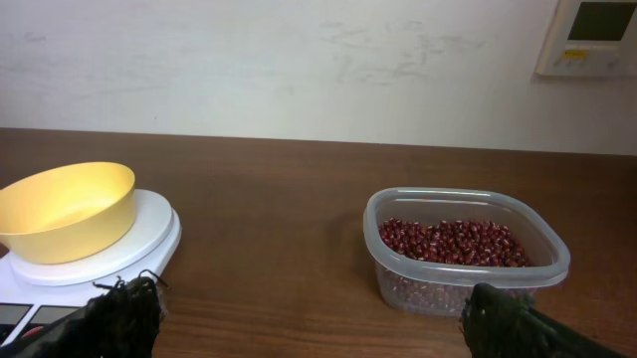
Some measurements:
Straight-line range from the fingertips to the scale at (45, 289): 29.8 centimeters.
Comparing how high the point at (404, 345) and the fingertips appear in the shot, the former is lower.
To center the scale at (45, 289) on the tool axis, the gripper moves 23.2 centimeters left and 12.9 centimeters down.
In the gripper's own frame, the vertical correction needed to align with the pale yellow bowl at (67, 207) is 9.8 centimeters down.
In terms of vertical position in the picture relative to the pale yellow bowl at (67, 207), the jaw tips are further down.
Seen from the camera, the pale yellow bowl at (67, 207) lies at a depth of 33.9 centimeters.
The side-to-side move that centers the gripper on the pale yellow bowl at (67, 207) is 26.5 centimeters left.
